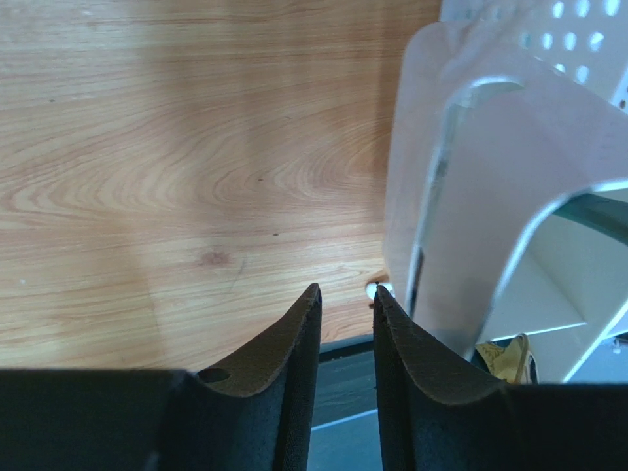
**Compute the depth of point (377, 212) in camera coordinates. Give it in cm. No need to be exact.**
I'd estimate 26 cm.

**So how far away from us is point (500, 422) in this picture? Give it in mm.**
Somewhere near 31 mm.

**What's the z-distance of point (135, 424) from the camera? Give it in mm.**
Roughly 32 mm.

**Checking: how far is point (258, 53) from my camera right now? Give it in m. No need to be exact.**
I'd estimate 0.18 m.

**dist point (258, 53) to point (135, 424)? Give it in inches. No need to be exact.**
It comes to 7 in.

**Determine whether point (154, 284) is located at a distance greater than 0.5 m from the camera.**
no

